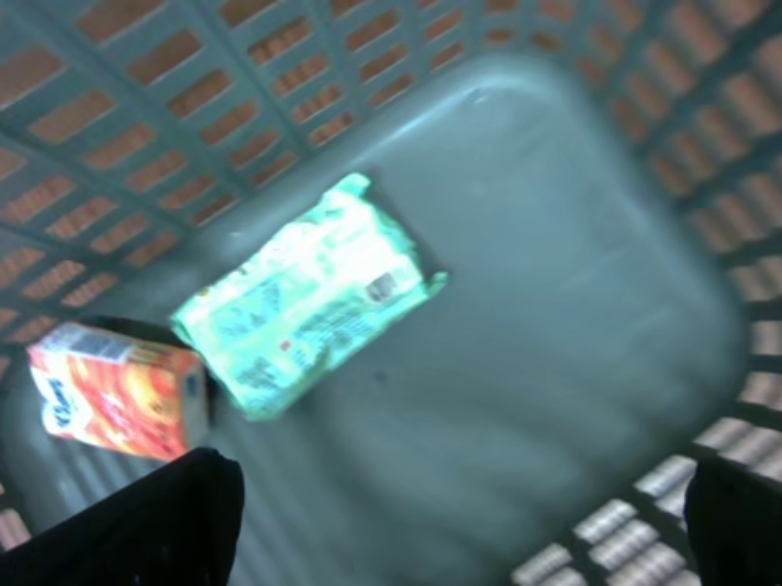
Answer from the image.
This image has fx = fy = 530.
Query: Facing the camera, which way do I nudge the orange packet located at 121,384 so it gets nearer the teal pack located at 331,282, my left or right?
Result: Left.
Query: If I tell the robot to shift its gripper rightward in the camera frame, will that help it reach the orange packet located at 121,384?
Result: No.
